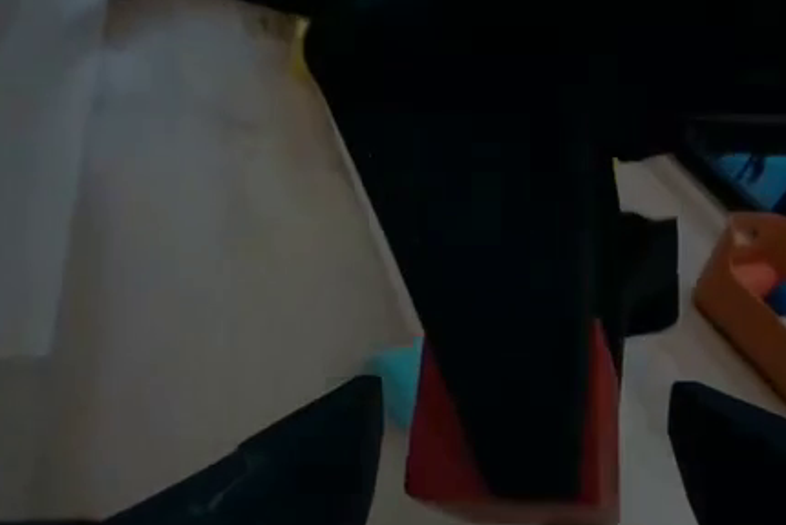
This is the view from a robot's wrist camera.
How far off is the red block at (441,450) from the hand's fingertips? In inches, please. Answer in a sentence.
The separation between the fingertips and the red block at (441,450) measures 1.1 in.
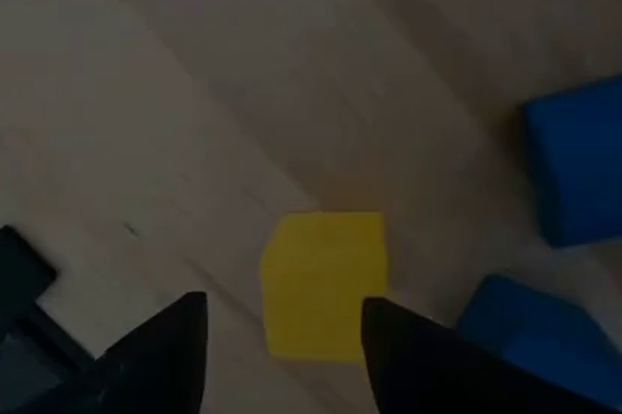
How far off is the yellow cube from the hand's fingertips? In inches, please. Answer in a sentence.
The separation between the fingertips and the yellow cube measures 0.6 in.
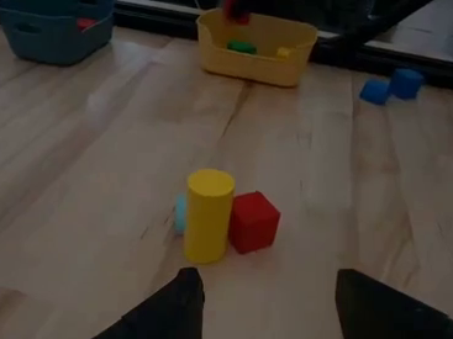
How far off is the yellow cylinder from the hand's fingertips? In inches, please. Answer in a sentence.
The separation between the fingertips and the yellow cylinder measures 5.5 in.
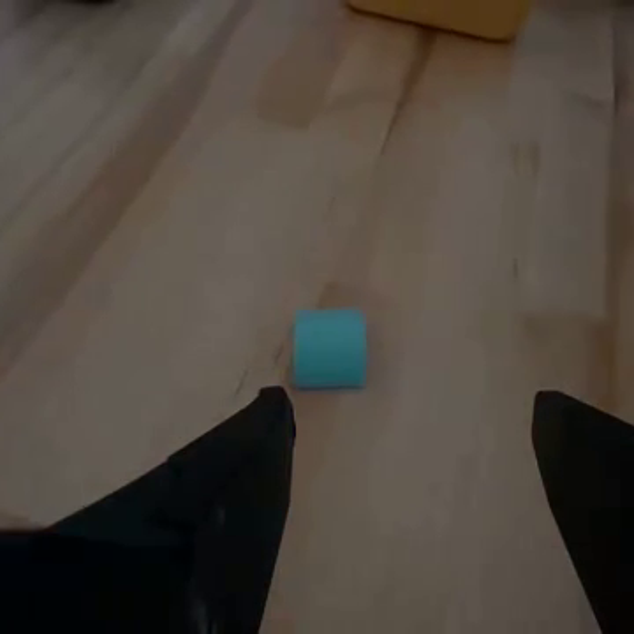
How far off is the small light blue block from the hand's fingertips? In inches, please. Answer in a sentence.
The separation between the fingertips and the small light blue block measures 5.0 in.
